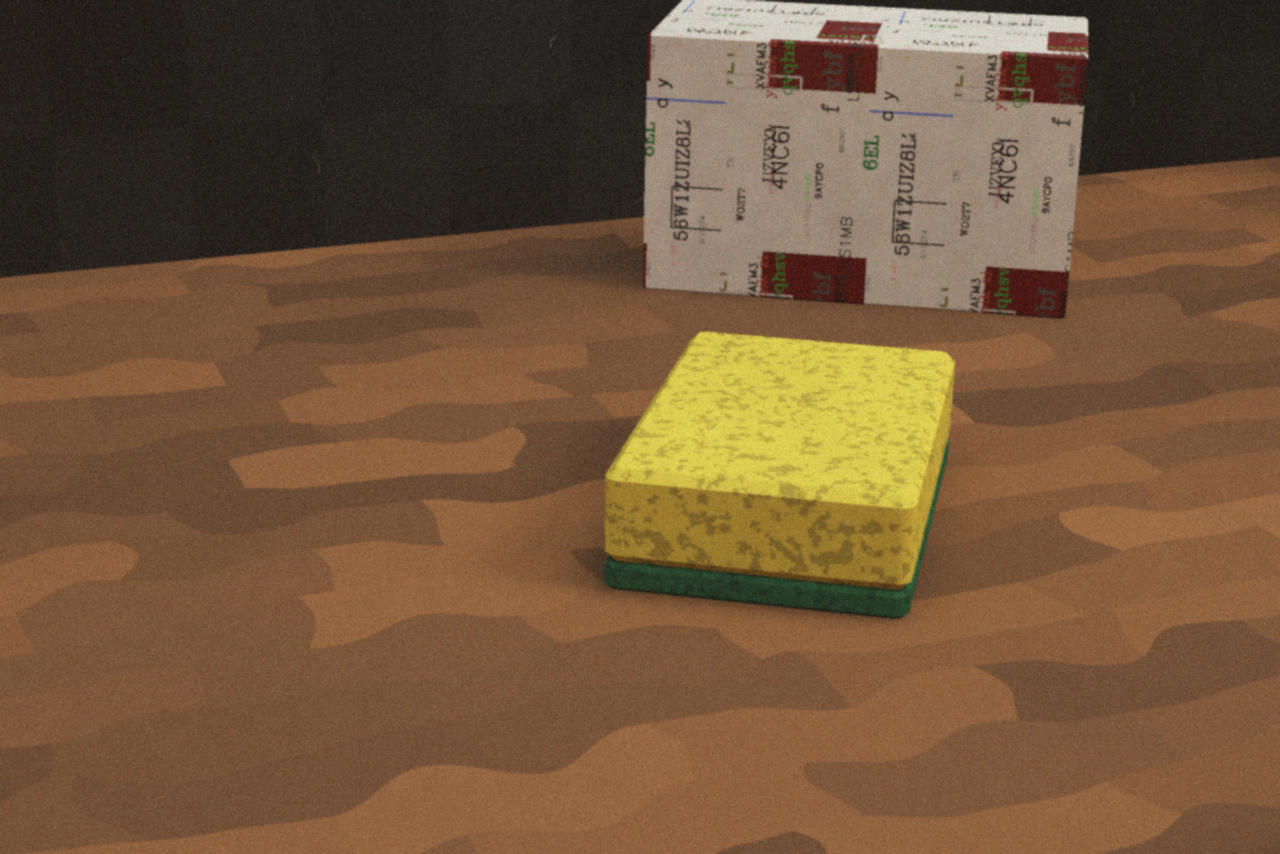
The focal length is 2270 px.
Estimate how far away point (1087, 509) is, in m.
0.51
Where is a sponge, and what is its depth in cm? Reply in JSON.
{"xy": [783, 476], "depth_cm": 45.5}
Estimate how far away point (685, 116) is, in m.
0.65
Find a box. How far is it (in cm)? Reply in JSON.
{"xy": [864, 155], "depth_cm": 64.0}
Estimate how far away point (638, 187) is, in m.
0.86
